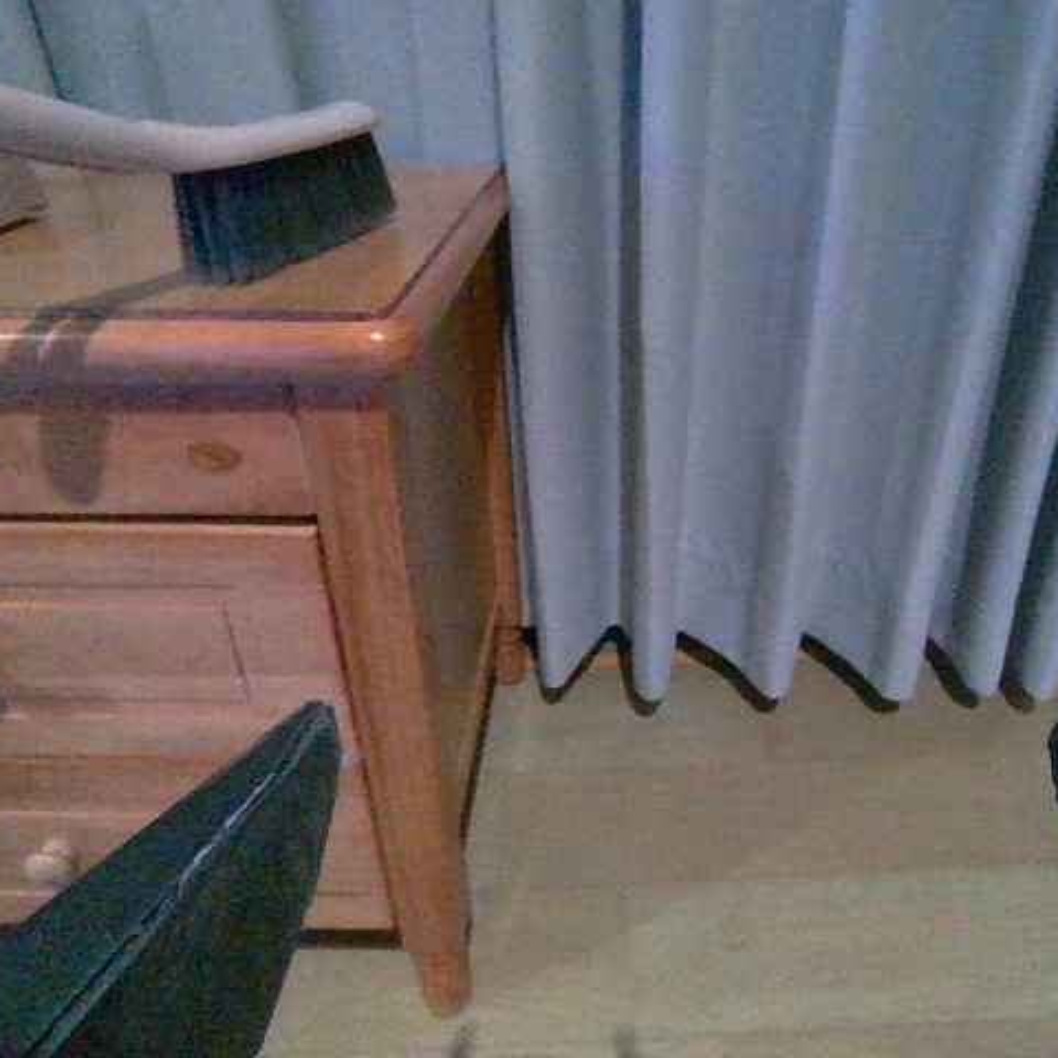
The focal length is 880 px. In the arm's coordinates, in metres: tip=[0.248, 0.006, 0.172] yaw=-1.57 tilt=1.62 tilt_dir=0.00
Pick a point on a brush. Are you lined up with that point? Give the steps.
Brush: at (245, 186)
Where the gripper would land, going straight down: below the image
Offset right in the image: about -0.178 m
Offset up in the image: about 0.348 m
Image right, in the arm's axes = (cos(yaw), sin(yaw)) = (cos(-1.57), sin(-1.57)) = (0.001, -1.000)
Image up, in the arm's axes = (-sin(yaw), cos(yaw)) = (1.000, 0.001)
Move = offset right * image right + offset up * image up = -0.178 * (0.001, -1.000) + 0.348 * (1.000, 0.001) = (0.348, 0.178) m
Target = tip + move = (0.248, 0.006) + (0.348, 0.178) = (0.596, 0.184) m
Distance to move = sqrt(0.348^2 + 0.178^2) = 0.391 m
Lined up (within 0.02 m)? 0.391 >= 0.02, so no
